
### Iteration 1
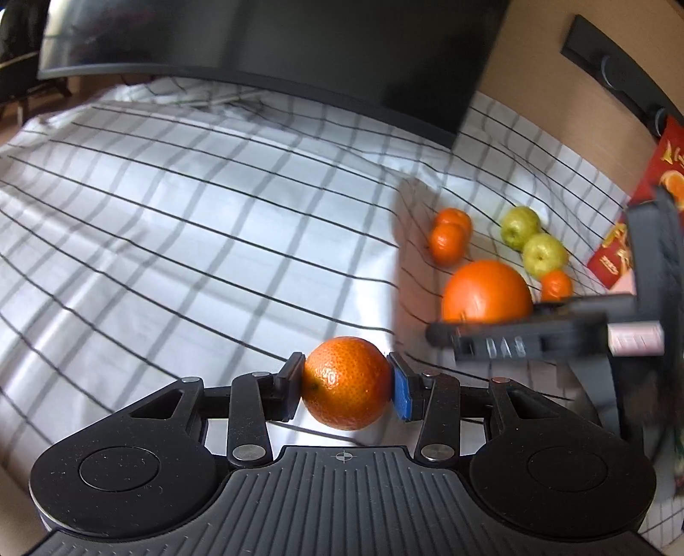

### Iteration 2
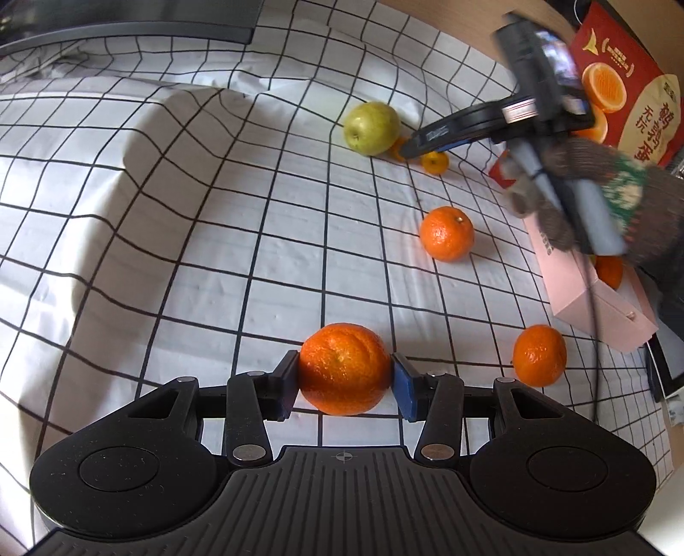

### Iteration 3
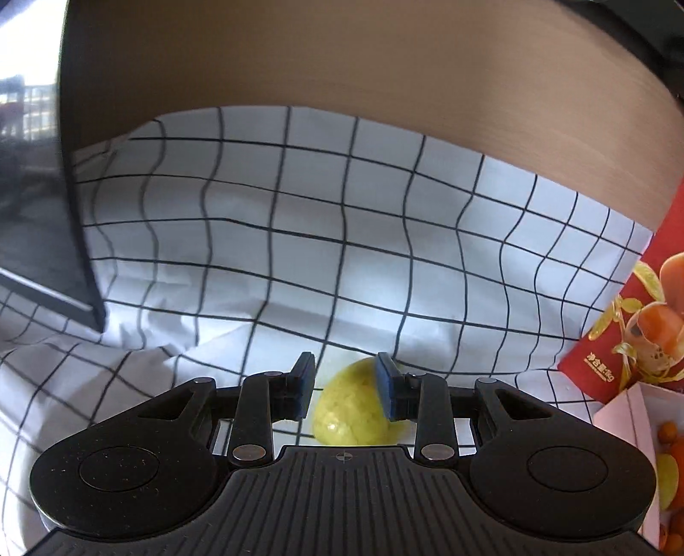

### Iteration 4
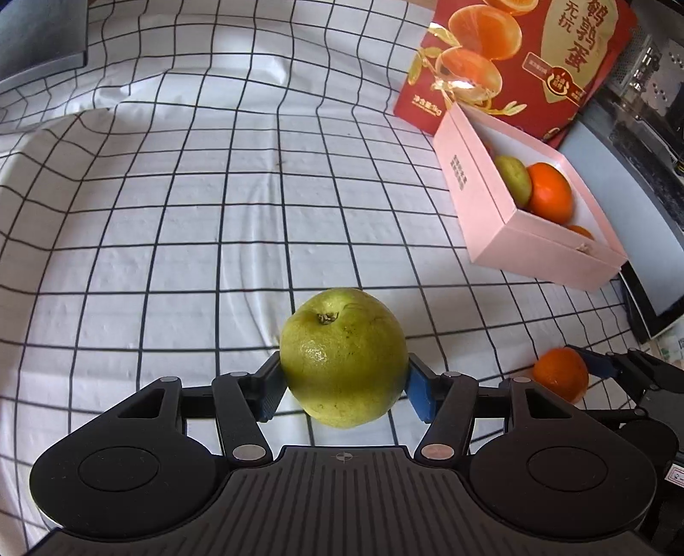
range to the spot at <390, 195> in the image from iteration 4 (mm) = 287
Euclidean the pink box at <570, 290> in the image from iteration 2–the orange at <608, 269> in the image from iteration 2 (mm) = 133
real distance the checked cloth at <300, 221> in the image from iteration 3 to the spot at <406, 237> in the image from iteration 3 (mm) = 76
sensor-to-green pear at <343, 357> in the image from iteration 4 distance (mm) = 114
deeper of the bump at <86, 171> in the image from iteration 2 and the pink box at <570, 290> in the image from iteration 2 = pink box
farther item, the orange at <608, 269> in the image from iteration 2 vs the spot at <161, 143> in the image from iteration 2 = orange at <608, 269> in the image from iteration 2
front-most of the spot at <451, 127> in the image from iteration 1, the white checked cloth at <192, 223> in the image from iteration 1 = white checked cloth at <192, 223> in the image from iteration 1
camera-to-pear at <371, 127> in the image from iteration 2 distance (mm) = 295
